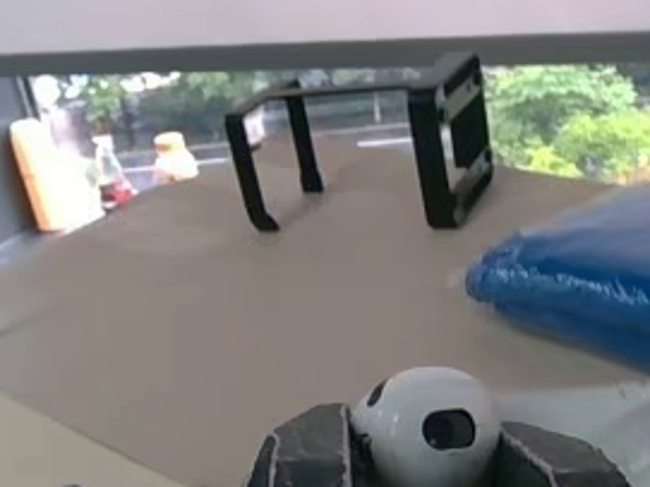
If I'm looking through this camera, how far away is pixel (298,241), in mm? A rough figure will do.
About 619 mm.
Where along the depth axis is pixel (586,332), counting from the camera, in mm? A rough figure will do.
Somewhere near 434 mm.
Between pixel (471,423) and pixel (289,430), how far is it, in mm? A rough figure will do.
Straight line: 18 mm.
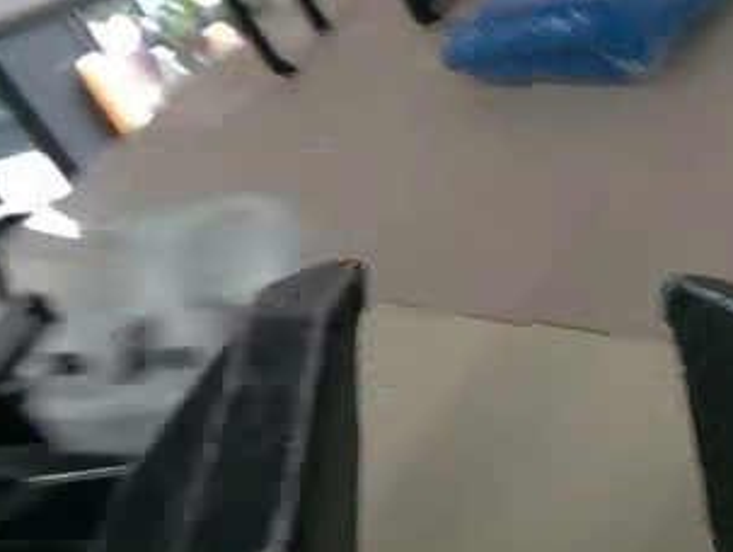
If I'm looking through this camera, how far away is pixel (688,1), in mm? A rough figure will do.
About 443 mm.
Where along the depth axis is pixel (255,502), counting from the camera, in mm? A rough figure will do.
Somewhere near 63 mm.
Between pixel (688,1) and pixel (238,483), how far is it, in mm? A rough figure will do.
Straight line: 440 mm.
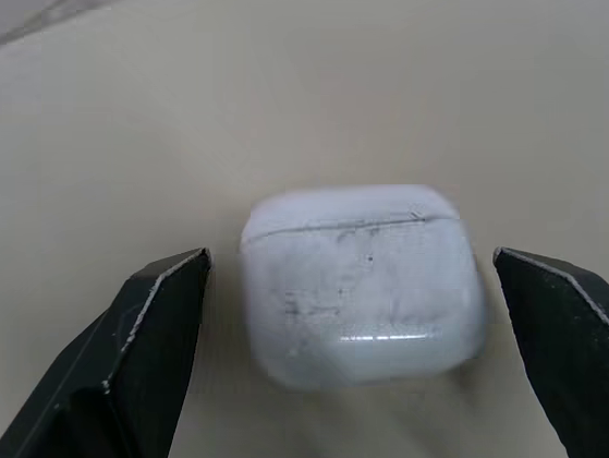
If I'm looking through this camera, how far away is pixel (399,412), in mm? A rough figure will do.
About 91 mm.
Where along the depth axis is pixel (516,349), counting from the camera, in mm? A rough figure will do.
Somewhere near 92 mm.
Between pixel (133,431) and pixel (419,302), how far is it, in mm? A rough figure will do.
Straight line: 53 mm.
